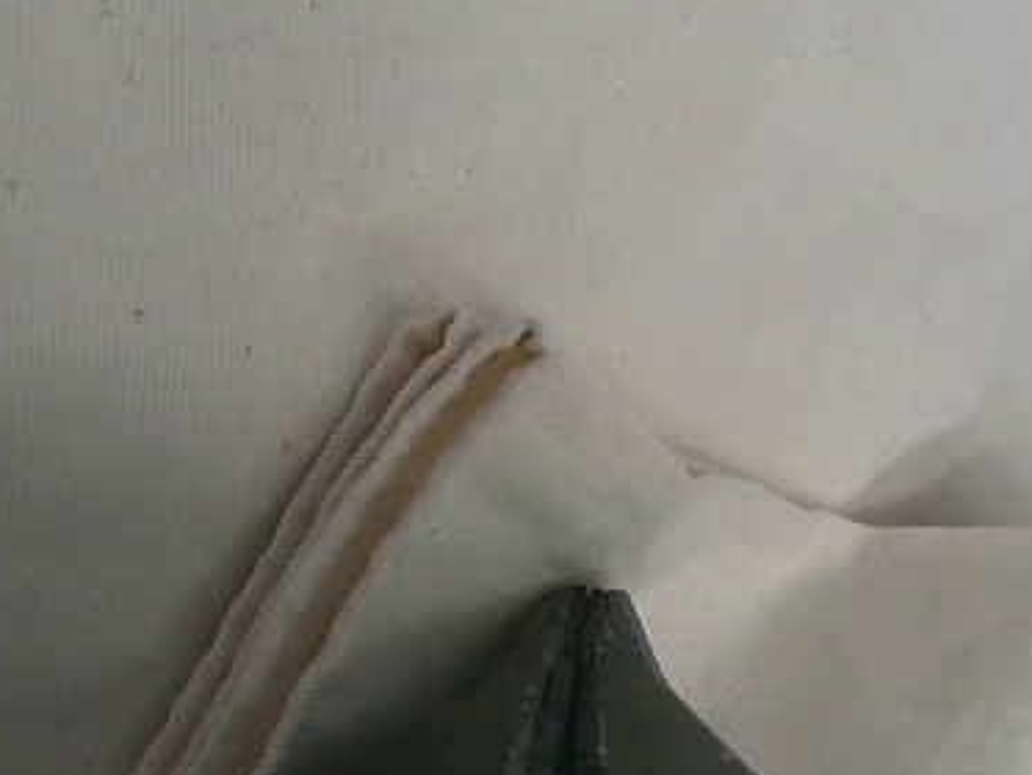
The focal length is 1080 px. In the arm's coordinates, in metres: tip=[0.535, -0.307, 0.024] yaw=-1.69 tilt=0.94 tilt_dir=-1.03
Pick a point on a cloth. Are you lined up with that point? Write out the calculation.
Cloth: at (792, 73)
Where the gripper would land, going straight down: (581, 596)
Offset right in the image: about 0.045 m
Offset up in the image: about 0.069 m
Image right, in the arm's axes = (cos(yaw), sin(yaw)) = (cos(-1.69), sin(-1.69)) = (-0.119, -0.993)
Image up, in the arm's axes = (-sin(yaw), cos(yaw)) = (0.993, -0.119)
Move = offset right * image right + offset up * image up = 0.045 * (-0.119, -0.993) + 0.069 * (0.993, -0.119) = (0.063, -0.053) m
New position = tip + move = (0.535, -0.307) + (0.063, -0.053) = (0.598, -0.360) m
Length of the move = sqrt(0.063^2 + (-0.053)^2) = 0.082 m
Lined up (within 0.02 m)? 0.082 >= 0.02, so no
